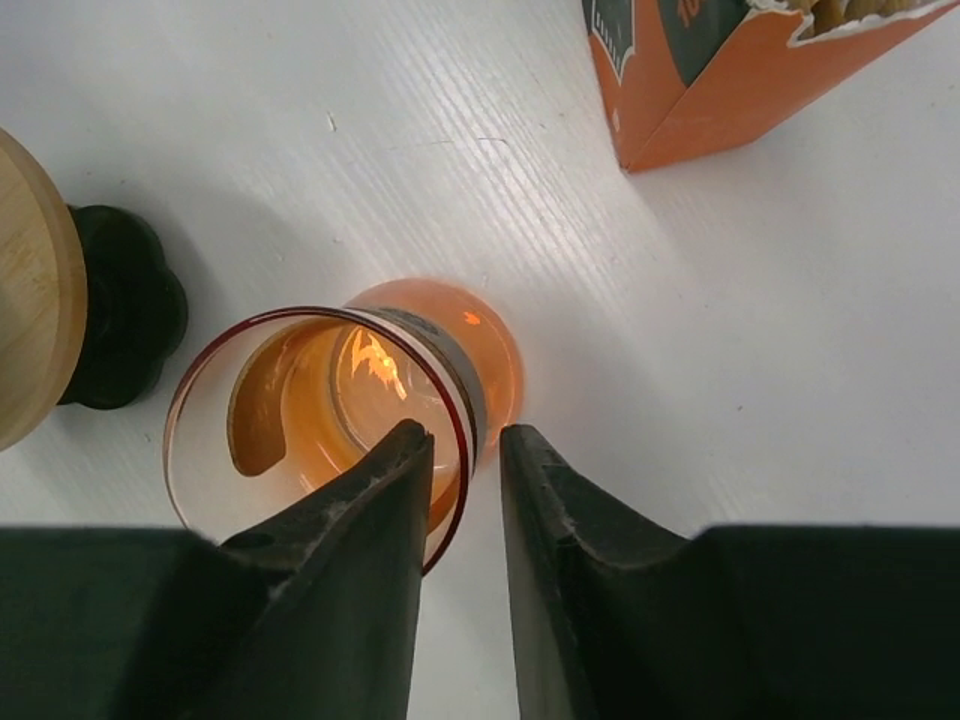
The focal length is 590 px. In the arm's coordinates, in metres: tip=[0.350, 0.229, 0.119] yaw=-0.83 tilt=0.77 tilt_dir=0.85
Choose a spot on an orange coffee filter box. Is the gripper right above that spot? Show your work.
Orange coffee filter box: at (720, 77)
Where the gripper would land: (466, 429)
Error right in the image: about 0.061 m
Error up in the image: about 0.086 m
Image right, in the arm's axes = (cos(yaw), sin(yaw)) = (cos(-0.83), sin(-0.83)) = (0.675, -0.738)
Image up, in the arm's axes = (-sin(yaw), cos(yaw)) = (0.738, 0.675)
Move = error right * image right + error up * image up = 0.061 * (0.675, -0.738) + 0.086 * (0.738, 0.675) = (0.105, 0.013) m
New position = tip + move = (0.350, 0.229) + (0.105, 0.013) = (0.455, 0.242) m
Distance to move = sqrt(0.105^2 + 0.013^2) = 0.106 m
Lined up (within 0.02 m)? 0.106 >= 0.02, so no
